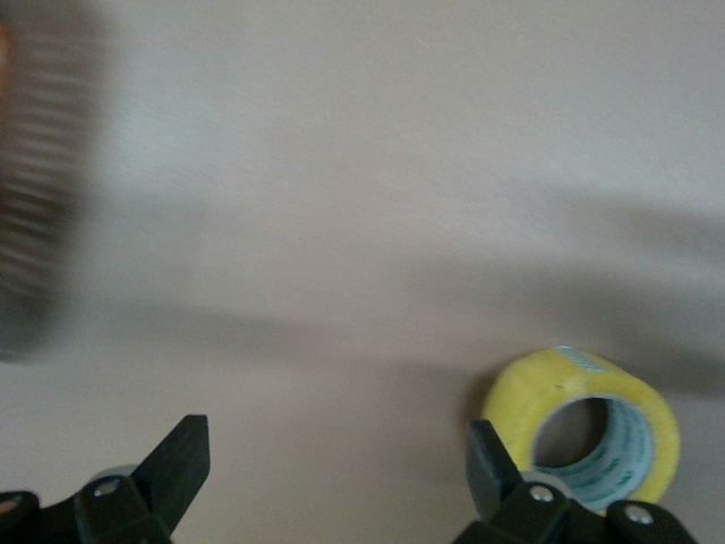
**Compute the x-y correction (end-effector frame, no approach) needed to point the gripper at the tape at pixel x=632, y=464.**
Right: 17.9 cm, then down: 6.6 cm

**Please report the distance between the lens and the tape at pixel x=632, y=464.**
Approximately 27.6 cm

